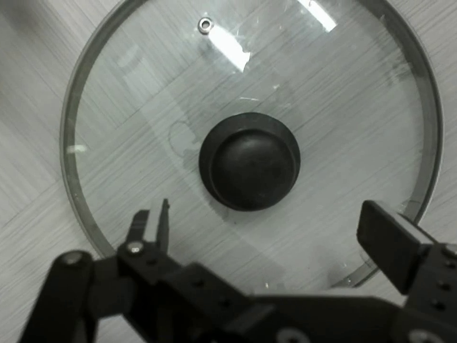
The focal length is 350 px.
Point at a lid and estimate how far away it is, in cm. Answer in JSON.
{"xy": [313, 65], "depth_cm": 22.5}
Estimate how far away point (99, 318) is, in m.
0.11
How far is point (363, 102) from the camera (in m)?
0.23
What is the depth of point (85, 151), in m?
0.25
